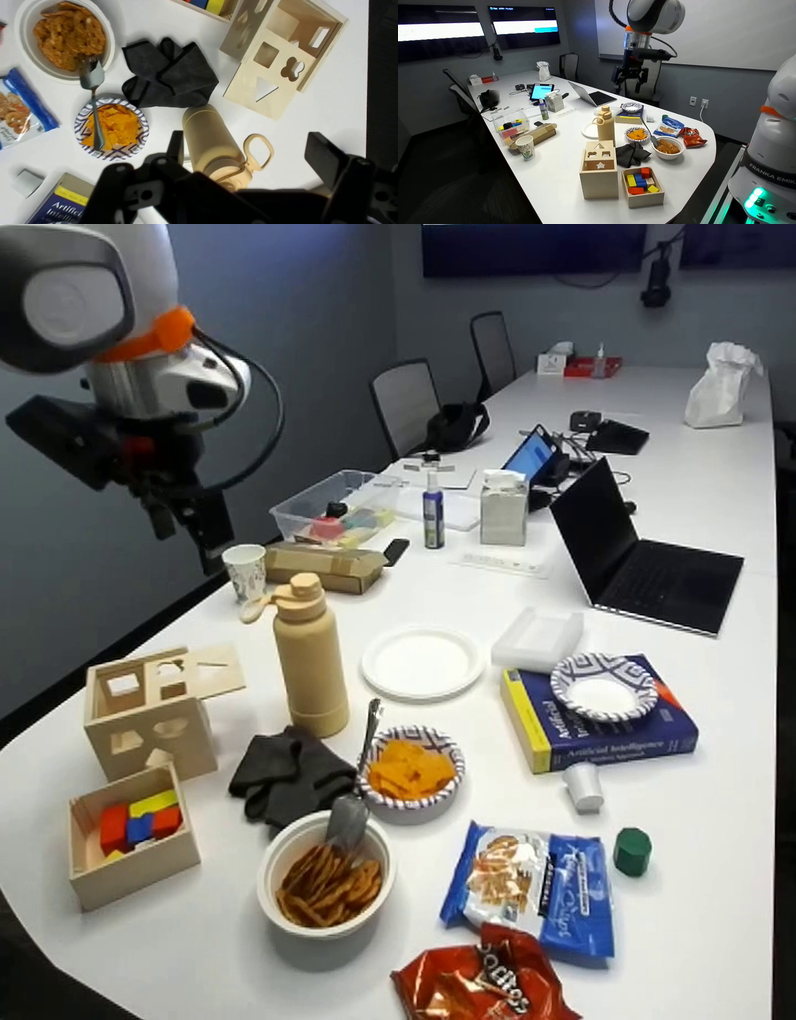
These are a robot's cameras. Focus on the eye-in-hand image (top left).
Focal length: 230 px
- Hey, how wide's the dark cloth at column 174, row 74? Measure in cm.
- 17 centimeters
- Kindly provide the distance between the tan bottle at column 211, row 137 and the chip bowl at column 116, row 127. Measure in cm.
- 24 centimeters
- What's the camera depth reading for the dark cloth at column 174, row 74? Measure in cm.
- 47 centimeters
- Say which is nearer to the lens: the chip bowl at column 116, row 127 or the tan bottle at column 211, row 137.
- The tan bottle
